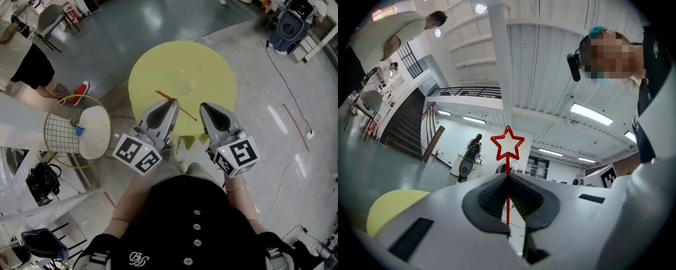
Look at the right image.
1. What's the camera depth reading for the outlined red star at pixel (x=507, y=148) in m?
Maybe 3.00 meters.
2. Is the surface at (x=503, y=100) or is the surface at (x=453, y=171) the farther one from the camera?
I think the surface at (x=453, y=171).
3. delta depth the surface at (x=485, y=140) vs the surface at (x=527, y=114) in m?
The surface at (x=485, y=140) is farther by 1.07 meters.
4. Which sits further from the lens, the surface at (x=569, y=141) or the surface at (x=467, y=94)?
That's the surface at (x=467, y=94).
